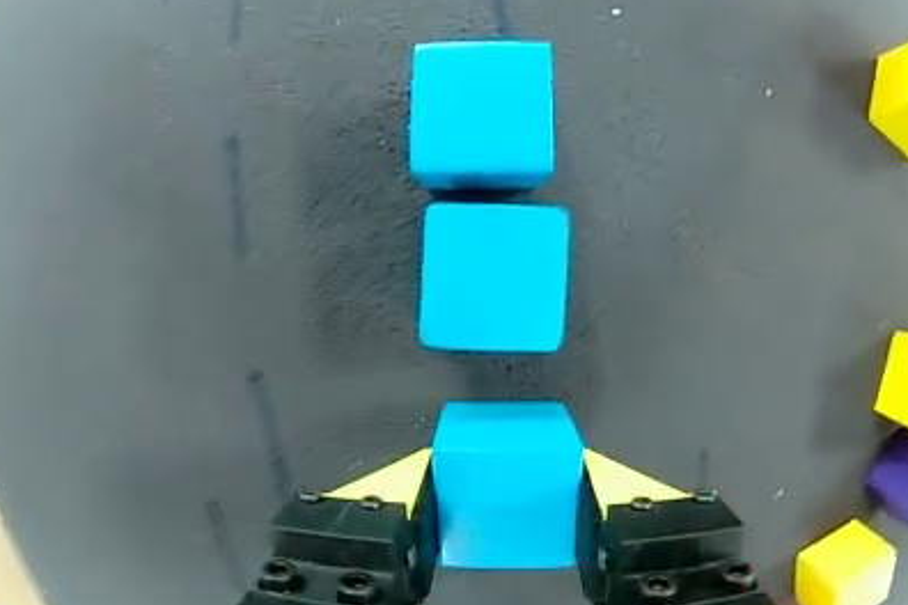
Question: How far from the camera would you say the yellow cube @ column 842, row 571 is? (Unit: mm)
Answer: It's roughly 117 millimetres from the lens.

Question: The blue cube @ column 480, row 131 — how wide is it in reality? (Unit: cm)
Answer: I'd say 3.0 centimetres.

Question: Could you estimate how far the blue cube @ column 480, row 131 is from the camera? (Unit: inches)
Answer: Roughly 3.9 inches.

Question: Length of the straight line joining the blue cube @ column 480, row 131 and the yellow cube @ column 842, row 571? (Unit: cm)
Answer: About 18.8 centimetres, straight-line.

